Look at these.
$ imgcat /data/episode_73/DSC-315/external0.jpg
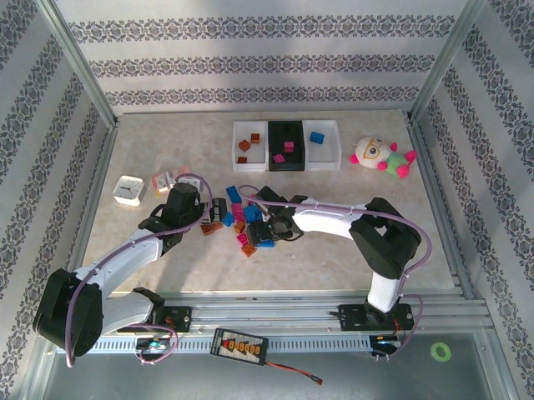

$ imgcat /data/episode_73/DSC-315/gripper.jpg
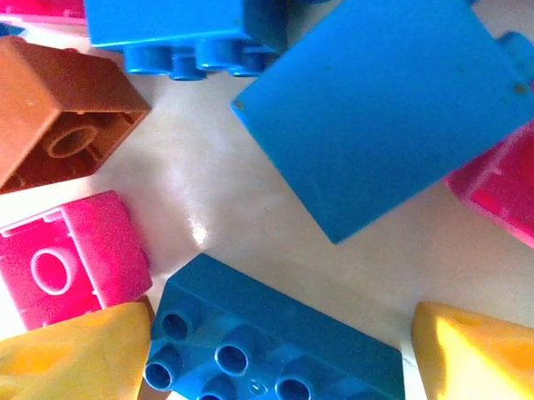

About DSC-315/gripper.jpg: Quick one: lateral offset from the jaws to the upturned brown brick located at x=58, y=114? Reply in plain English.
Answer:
5 centimetres to the left, roughly.
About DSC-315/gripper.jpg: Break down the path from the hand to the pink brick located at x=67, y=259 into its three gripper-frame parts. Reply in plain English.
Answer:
6 centimetres to the left, 1 centimetre up and 1 centimetre forward from the fingertips.
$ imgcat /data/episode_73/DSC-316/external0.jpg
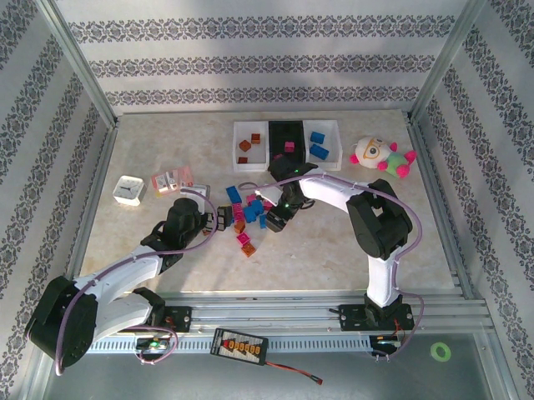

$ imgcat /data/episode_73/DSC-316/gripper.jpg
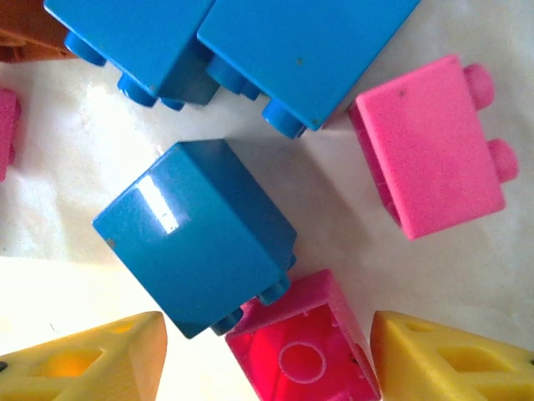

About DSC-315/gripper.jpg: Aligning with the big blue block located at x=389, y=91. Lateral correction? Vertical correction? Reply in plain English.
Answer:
Move 2 centimetres to the right and 6 centimetres up.
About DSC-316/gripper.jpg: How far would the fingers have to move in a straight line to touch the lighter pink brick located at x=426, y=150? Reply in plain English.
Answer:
Approximately 6 centimetres.
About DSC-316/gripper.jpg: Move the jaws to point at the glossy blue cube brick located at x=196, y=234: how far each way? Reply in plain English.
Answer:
Jog 2 centimetres to the left and 3 centimetres up.
